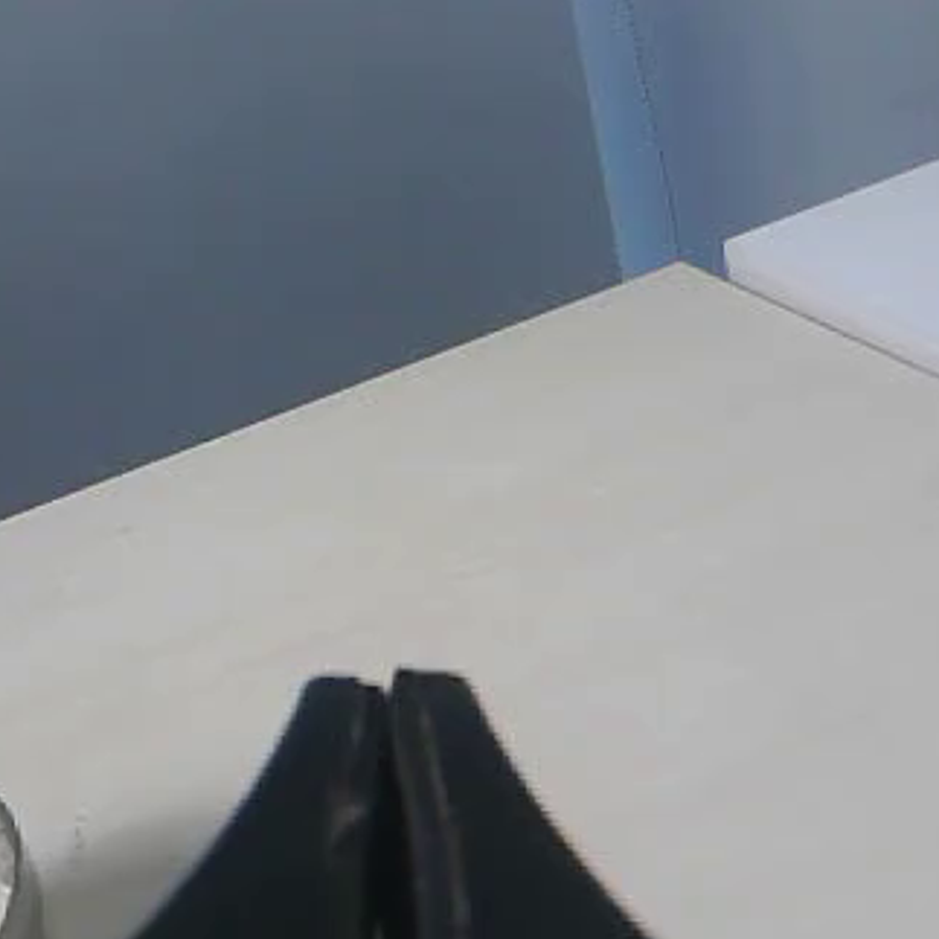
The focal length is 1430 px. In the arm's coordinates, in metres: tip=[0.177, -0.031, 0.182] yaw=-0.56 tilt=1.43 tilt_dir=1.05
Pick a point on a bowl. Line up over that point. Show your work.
Bowl: pixel (10, 838)
Going straight down, the gripper lands: below the image
Offset right in the image ≈ -0.135 m
Offset up in the image ≈ 0.170 m
Image right, in the arm's axes = (cos(yaw), sin(yaw)) = (cos(-0.56), sin(-0.56)) = (0.847, -0.531)
Image up, in the arm's axes = (-sin(yaw), cos(yaw)) = (0.531, 0.847)
Move = offset right × image right + offset up × image up = -0.135 × (0.847, -0.531) + 0.170 × (0.531, 0.847) = (-0.024, 0.216) m
New position = tip + move = (0.177, -0.031) + (-0.024, 0.216) = (0.153, 0.185) m
Length of the move = √((-0.024)² + 0.216²) = 0.217 m
Lined up before moving (within 0.02 m)? 0.217 ≥ 0.02, so no
